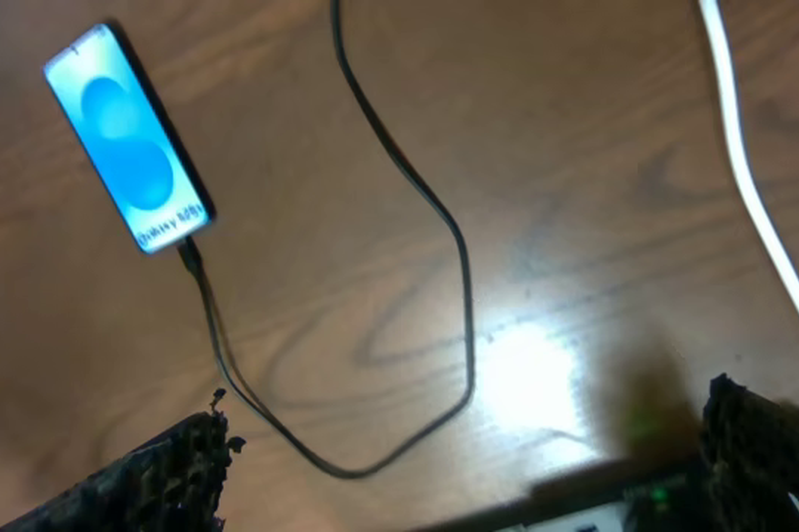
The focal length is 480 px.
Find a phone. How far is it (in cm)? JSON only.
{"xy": [117, 117], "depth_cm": 35.0}
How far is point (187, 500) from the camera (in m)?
0.082
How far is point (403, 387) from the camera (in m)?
0.369
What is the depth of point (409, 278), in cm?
34.7
